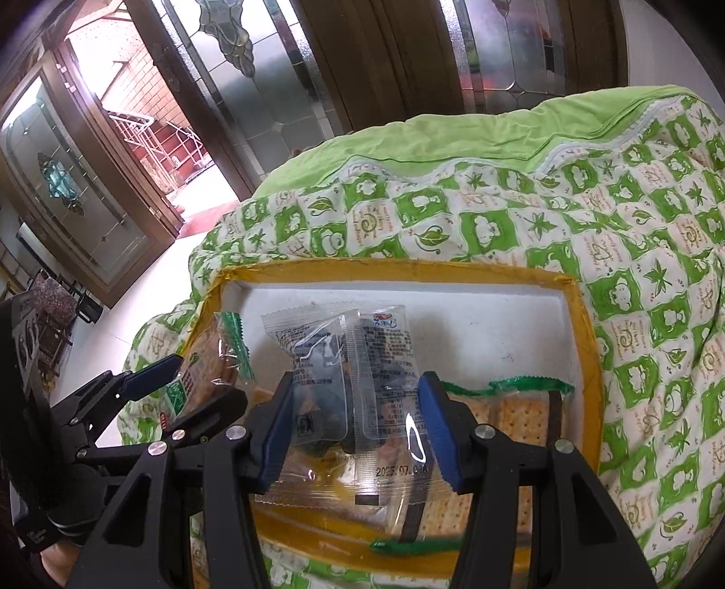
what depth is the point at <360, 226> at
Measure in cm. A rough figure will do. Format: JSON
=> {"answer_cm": 23}
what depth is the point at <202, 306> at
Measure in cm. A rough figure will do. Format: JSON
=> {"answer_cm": 22}
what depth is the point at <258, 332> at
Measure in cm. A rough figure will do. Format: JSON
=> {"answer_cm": 23}
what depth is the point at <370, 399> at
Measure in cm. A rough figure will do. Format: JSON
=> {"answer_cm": 11}
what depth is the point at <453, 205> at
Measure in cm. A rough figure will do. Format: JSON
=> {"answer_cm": 21}
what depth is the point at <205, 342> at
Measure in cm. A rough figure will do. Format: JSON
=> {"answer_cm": 16}
